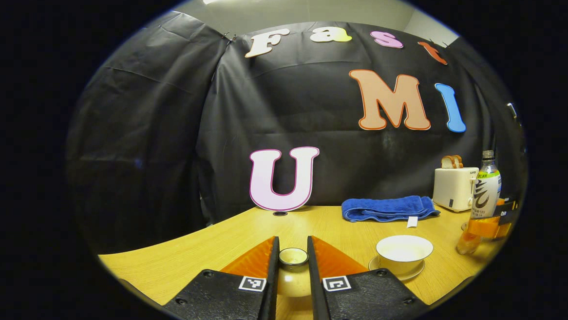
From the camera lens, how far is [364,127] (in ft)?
1.850

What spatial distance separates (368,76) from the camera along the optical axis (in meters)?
0.534

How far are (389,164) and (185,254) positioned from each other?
2.358 feet

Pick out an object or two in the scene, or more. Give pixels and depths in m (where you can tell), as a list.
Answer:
- open teacup (403, 248)
- lid (293, 256)
- table (187, 260): 0.174 m

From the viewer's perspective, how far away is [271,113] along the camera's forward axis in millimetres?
710

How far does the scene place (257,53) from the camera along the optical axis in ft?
2.470

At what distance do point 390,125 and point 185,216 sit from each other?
3.188 feet

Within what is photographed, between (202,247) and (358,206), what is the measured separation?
0.470 m

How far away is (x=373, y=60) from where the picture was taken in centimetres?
52.4

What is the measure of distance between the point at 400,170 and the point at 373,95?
0.380 m

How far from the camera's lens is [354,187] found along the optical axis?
0.594m

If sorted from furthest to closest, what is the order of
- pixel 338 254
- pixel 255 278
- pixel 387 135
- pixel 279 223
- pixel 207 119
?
1. pixel 207 119
2. pixel 387 135
3. pixel 279 223
4. pixel 338 254
5. pixel 255 278

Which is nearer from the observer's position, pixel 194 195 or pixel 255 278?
pixel 255 278

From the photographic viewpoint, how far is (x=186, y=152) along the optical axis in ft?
1.964

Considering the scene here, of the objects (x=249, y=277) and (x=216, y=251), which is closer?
(x=249, y=277)

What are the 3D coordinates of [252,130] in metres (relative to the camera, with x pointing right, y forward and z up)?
(-0.151, 0.712, 0.155)

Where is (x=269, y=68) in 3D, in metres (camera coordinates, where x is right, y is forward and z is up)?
(-0.089, 0.721, 0.575)

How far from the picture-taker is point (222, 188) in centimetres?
65.3
